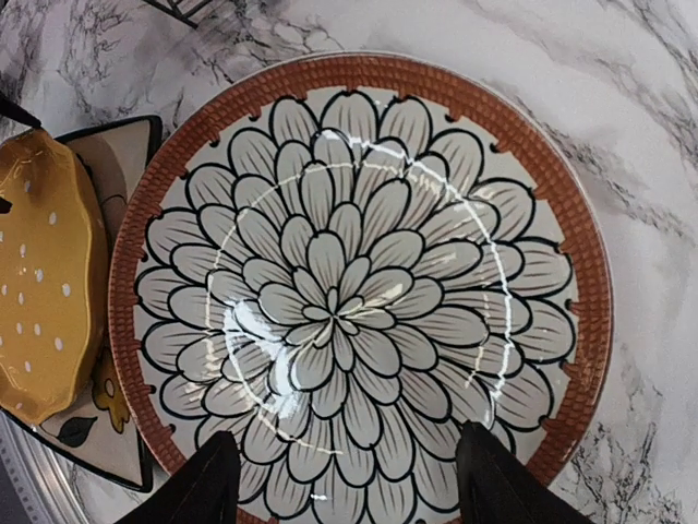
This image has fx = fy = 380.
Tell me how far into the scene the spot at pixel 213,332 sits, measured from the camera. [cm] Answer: 16.6 centimetres
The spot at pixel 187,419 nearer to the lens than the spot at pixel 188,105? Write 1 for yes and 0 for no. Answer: 1
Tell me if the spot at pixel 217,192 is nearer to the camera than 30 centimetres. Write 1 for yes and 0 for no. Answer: 1
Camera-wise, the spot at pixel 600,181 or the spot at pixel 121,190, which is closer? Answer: The spot at pixel 600,181
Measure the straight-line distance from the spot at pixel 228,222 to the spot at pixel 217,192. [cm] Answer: 1.5 centimetres
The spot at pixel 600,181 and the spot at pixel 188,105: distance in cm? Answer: 21.9 centimetres
